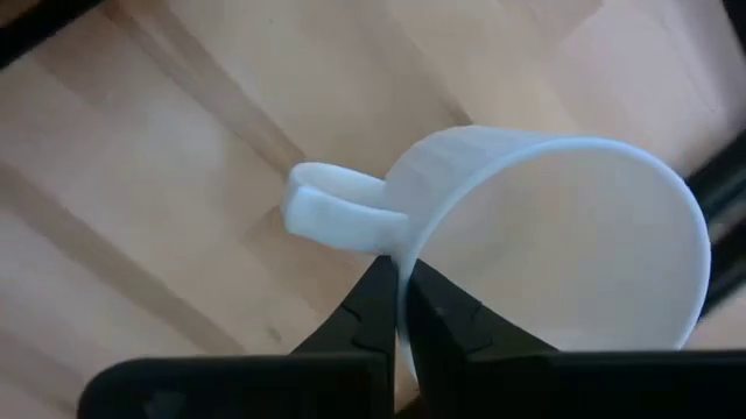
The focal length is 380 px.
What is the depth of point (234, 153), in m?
0.184
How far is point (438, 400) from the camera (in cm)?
7.5
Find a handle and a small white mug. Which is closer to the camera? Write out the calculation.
Handle: at (332, 215), depth ≈ 11.1 cm
Small white mug: at (548, 234), depth ≈ 14.8 cm
Compare the depths: 11.1 < 14.8
Closer: handle
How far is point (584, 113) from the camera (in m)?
0.208
